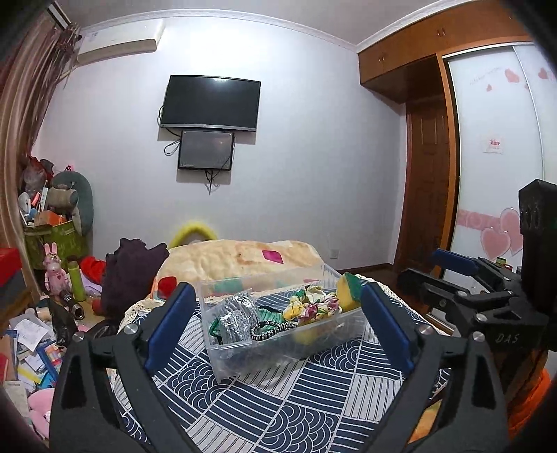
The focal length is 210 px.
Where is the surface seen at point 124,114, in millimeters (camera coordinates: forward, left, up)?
(1164, 1185, 851)

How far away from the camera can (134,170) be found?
4.268 feet

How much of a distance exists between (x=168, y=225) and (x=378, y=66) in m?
2.388

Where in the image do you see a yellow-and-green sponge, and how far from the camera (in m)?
[348, 289], 0.303 m

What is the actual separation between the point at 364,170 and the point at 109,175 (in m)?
2.296

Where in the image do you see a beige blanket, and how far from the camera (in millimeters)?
(244, 258), 842 millimeters

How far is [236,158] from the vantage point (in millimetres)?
1561

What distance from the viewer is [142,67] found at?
3.614 feet

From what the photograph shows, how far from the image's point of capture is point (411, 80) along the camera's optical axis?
1393 mm

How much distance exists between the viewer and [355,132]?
1868 millimetres

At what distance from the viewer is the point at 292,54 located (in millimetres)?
1495

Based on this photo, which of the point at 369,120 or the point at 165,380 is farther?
the point at 369,120

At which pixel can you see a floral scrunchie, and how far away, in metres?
(310, 307), 0.273 metres

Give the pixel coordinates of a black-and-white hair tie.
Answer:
(272,329)

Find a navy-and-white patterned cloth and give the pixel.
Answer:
(279, 411)

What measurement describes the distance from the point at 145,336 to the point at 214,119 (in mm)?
1601

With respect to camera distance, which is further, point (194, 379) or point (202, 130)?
point (202, 130)

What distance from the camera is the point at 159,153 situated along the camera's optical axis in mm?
1348

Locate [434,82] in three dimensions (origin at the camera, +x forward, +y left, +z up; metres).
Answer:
(1.250, -1.463, 1.339)

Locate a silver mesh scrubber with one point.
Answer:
(237, 314)

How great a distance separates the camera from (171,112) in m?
1.256

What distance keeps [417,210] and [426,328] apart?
2.412 m

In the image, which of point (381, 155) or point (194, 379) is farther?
point (381, 155)
